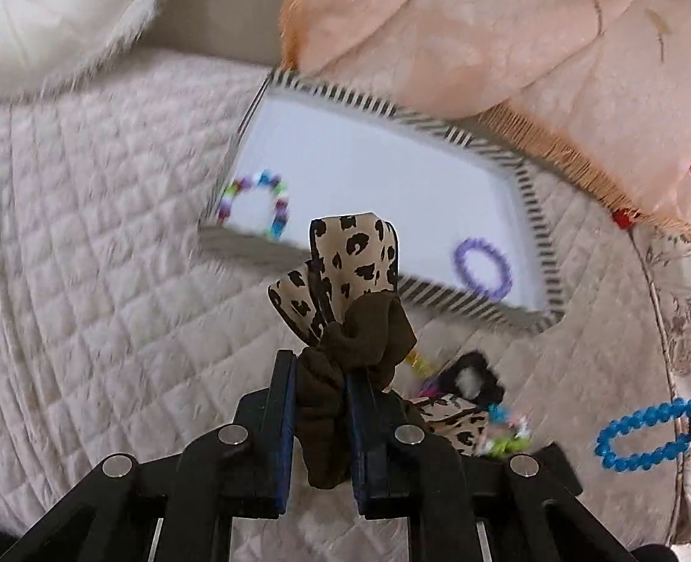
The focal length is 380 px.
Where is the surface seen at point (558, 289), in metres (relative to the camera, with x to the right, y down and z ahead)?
(0.212, 0.009, 0.334)

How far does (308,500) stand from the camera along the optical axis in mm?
207

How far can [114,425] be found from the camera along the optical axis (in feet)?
0.623

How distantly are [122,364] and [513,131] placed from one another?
53.3cm

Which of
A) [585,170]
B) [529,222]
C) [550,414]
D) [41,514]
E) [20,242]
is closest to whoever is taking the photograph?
[41,514]

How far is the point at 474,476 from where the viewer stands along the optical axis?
0.069 meters

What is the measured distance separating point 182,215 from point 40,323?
0.145m

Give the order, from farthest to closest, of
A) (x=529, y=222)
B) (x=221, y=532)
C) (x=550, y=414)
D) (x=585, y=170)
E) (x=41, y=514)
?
(x=585, y=170) > (x=529, y=222) > (x=550, y=414) > (x=41, y=514) > (x=221, y=532)

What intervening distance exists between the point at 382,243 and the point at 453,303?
0.564 feet

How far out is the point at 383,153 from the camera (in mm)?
397

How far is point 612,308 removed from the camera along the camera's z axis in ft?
1.363

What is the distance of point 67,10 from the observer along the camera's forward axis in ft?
0.771

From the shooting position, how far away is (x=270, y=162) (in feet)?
1.110

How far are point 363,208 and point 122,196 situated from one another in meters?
0.218

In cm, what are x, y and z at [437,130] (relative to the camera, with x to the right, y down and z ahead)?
(11.2, -17.8, 41.7)

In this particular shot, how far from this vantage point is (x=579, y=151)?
0.483 meters

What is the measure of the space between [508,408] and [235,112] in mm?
396

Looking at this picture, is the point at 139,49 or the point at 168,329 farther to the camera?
the point at 139,49

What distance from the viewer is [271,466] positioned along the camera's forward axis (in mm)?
69

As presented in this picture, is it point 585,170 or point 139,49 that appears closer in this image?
point 139,49

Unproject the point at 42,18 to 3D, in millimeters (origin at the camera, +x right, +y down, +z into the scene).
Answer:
(-312, -279, 224)

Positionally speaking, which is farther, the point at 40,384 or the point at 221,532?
the point at 40,384

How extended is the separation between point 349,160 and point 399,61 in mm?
177
